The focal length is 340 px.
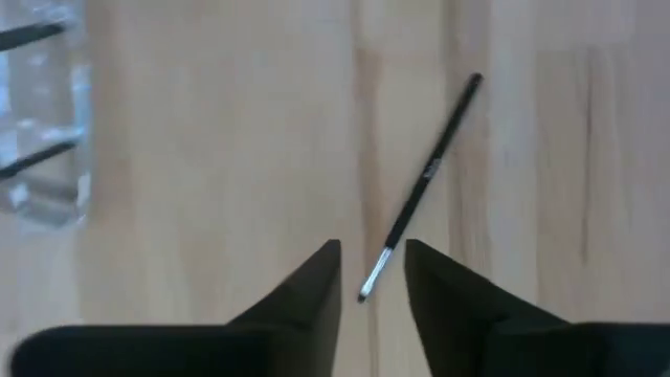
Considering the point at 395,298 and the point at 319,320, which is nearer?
the point at 319,320

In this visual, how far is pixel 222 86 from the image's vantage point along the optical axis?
0.639 ft

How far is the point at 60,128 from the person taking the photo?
0.21 metres

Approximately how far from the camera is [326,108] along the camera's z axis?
18.9 centimetres

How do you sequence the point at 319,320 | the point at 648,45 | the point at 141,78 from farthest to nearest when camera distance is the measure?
the point at 141,78 > the point at 648,45 > the point at 319,320

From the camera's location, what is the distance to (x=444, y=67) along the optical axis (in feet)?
0.59

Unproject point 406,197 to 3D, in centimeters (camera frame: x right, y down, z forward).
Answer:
(3.8, 0.3, 18.9)

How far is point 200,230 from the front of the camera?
0.674 feet

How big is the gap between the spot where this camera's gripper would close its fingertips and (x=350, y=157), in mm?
90

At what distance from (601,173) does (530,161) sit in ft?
0.12

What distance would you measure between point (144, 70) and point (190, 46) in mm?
32

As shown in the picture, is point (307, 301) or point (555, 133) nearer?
point (307, 301)

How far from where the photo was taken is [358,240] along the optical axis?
195mm

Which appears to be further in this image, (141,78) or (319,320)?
(141,78)

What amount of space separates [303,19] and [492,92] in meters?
0.11

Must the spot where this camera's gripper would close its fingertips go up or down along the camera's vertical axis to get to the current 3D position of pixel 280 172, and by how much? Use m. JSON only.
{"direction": "up", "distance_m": 0.031}

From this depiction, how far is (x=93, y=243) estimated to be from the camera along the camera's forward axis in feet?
0.70

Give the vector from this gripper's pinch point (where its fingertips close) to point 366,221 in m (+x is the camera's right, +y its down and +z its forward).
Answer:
(0.006, -0.002, 0.084)

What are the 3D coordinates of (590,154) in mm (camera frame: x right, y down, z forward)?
(133, -20, 176)

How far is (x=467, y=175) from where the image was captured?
18.5 centimetres

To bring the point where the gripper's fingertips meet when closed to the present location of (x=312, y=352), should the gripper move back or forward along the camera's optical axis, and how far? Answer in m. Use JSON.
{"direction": "back", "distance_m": 0.051}

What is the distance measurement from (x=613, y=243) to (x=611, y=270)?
15mm

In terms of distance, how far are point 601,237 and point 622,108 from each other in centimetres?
6.8

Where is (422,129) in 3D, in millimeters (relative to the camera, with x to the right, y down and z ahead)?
(46, -34, 185)

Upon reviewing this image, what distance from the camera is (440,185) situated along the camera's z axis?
187 mm

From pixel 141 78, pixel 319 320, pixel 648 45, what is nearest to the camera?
pixel 319 320
